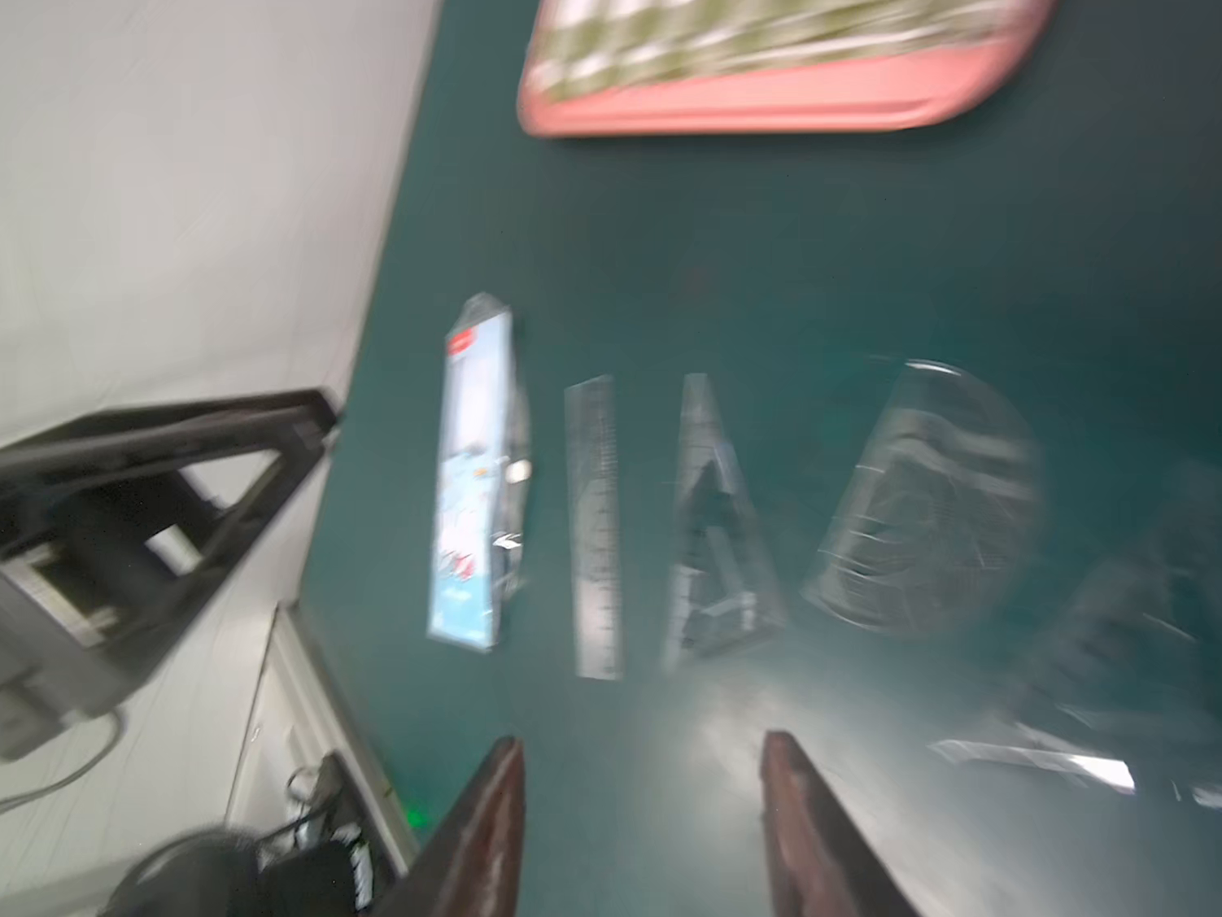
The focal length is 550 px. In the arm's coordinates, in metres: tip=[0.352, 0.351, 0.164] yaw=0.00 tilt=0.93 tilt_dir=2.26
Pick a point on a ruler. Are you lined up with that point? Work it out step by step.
Ruler: pixel (591, 399)
Spot straight below the gripper: (897, 668)
Error right in the image ≈ -0.161 m
Error up in the image ≈ 0.129 m
Image right, in the arm's axes = (cos(yaw), sin(yaw)) = (cos(0.00), sin(0.00)) = (1.000, 0.000)
Image up, in the arm's axes = (-sin(yaw), cos(yaw)) = (0.000, 1.000)
Move = error right · image right + error up · image up = -0.161 · (1.000, 0.000) + 0.129 · (0.000, 1.000) = (-0.161, 0.129) m
Target = tip + move = (0.352, 0.351) + (-0.161, 0.129) = (0.191, 0.480) m
Length of the move = √((-0.161)² + 0.129²) = 0.206 m
Lined up (within 0.02 m)? 0.206 ≥ 0.02, so no
